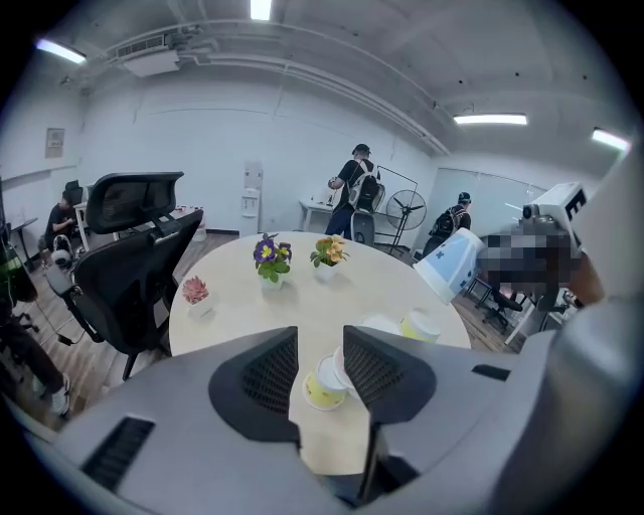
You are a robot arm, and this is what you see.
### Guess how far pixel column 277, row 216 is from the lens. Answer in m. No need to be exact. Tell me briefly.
About 2.6 meters from the camera.

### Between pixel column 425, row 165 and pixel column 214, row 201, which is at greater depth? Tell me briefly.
pixel column 425, row 165

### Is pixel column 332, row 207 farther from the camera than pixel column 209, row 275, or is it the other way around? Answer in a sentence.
It's pixel column 332, row 207.

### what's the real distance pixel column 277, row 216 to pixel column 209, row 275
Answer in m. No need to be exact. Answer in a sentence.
That's roughly 2.4 meters.

